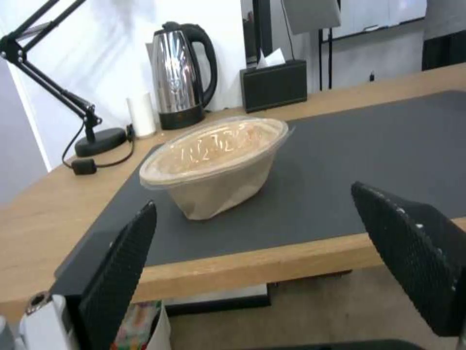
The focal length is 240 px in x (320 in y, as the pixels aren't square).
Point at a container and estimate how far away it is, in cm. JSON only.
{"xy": [216, 179], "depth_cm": 27.5}
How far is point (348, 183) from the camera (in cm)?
32.3
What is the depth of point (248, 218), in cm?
30.1
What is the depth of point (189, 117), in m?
0.75
